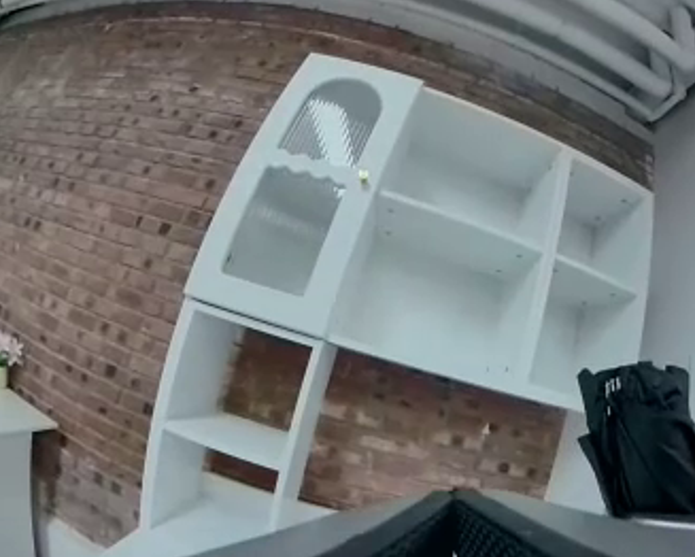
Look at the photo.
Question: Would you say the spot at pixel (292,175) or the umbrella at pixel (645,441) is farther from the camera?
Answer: The spot at pixel (292,175)

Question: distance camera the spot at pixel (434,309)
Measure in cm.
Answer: About 82.6 centimetres

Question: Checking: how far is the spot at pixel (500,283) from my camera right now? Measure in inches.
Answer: About 32.5 inches

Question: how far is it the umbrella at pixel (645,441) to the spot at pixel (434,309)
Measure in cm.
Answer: About 70.3 centimetres

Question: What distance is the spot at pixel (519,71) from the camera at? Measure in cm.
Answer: About 112.6 centimetres

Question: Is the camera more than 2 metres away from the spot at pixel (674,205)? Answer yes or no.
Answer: No

